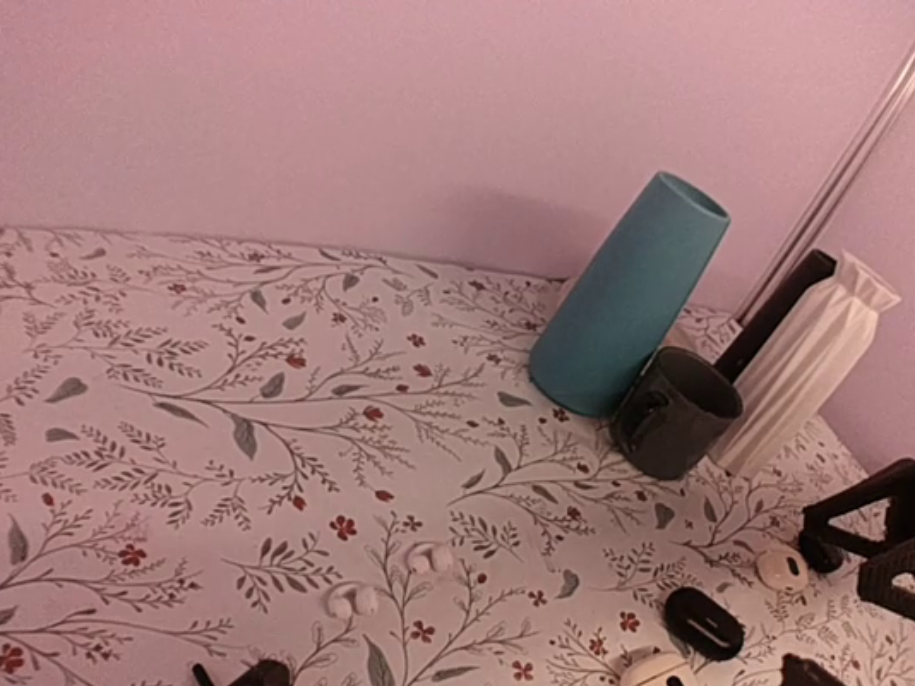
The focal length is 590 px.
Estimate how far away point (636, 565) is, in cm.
41.8
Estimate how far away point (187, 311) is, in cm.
40.1
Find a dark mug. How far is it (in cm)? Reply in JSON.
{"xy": [682, 403], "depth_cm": 45.2}
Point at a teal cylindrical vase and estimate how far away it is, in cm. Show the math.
Location: (621, 307)
Opposite edges: (586, 267), (671, 325)
Size in the image = √((671 - 586)² + (325 - 267)²) = 103 px
Actual size ≈ 8.4 cm
Distance = focal length · actual size / size in the image = 590 · 8.4 / 103 = 48.1 cm
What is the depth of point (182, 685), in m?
0.222
